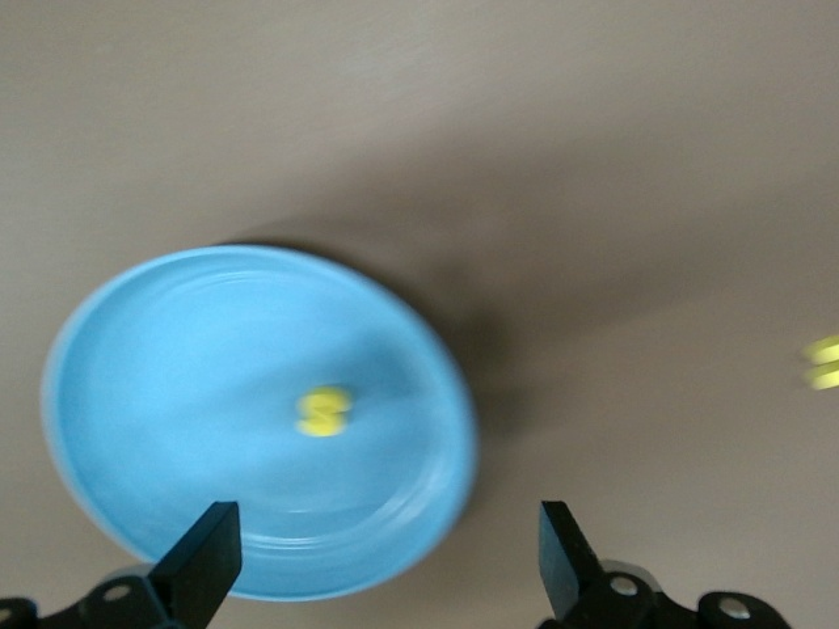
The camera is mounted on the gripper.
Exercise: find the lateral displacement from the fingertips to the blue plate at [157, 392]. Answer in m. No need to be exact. Left by 0.12 m.
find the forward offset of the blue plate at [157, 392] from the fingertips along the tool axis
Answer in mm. Roughly 87 mm.
